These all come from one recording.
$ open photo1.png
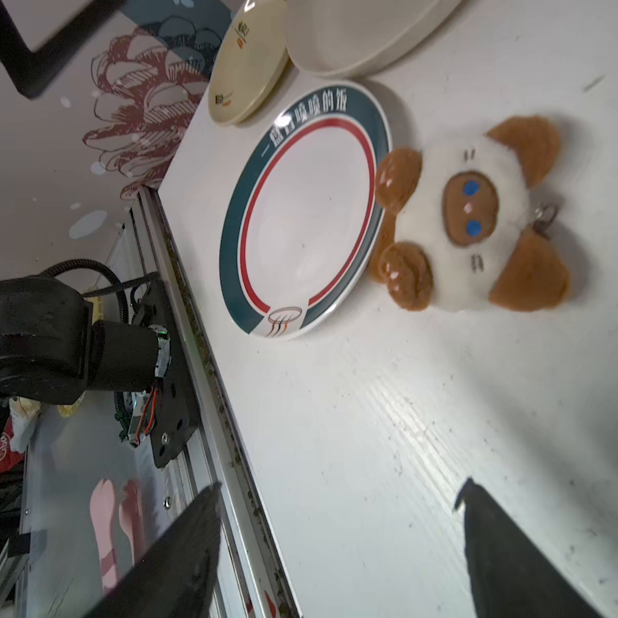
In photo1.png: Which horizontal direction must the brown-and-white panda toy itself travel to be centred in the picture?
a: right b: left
b
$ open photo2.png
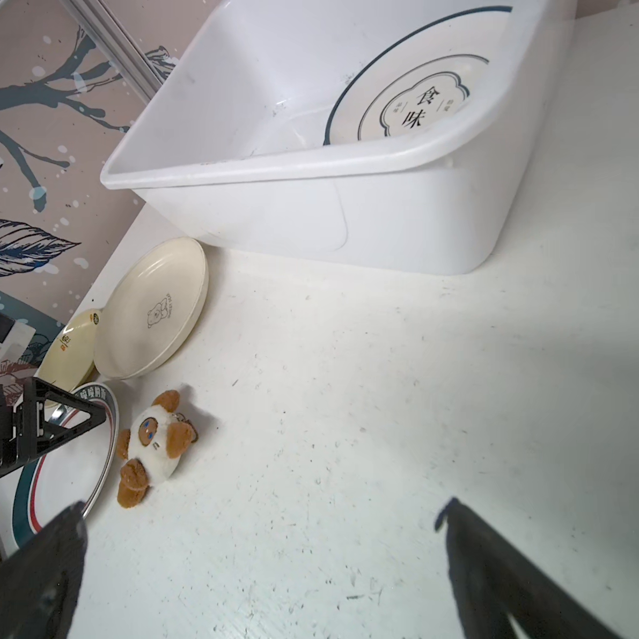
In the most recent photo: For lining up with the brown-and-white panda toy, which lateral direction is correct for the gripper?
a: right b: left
b
